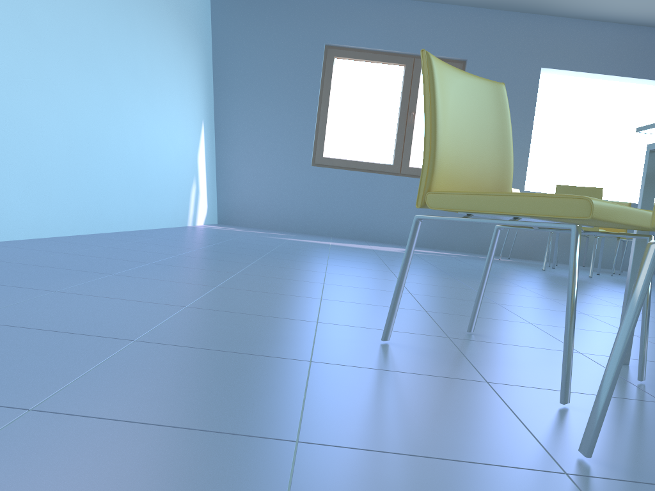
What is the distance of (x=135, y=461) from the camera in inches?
25.1

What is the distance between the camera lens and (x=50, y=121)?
2.71m

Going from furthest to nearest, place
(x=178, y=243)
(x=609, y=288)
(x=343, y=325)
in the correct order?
(x=609, y=288), (x=178, y=243), (x=343, y=325)

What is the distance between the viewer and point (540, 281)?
3.53 meters

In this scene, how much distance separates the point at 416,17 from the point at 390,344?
17.0ft

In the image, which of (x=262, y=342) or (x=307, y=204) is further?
(x=307, y=204)

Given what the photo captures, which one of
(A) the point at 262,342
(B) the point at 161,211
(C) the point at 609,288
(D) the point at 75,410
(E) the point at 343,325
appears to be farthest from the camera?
(B) the point at 161,211

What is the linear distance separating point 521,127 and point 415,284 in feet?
12.7

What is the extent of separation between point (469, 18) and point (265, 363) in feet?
18.3

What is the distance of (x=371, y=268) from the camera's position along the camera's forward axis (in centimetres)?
315

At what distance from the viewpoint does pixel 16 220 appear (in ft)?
8.31

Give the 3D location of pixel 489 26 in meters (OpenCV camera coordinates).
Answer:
(1.66, -2.24, 5.80)

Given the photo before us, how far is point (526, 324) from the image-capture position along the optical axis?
1.87 metres

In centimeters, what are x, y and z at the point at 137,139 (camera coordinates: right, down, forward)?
(-124, -69, 371)

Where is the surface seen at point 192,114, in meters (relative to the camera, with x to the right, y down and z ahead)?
(-1.19, -1.16, 5.00)

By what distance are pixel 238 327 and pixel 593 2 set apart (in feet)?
17.8

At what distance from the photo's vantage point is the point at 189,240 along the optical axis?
3.55m

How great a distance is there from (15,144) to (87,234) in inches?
32.5

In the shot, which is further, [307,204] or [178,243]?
[307,204]

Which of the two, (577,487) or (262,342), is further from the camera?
(262,342)

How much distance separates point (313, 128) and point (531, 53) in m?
2.36

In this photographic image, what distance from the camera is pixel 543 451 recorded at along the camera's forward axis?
80 centimetres

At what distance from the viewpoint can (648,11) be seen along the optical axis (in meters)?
5.38
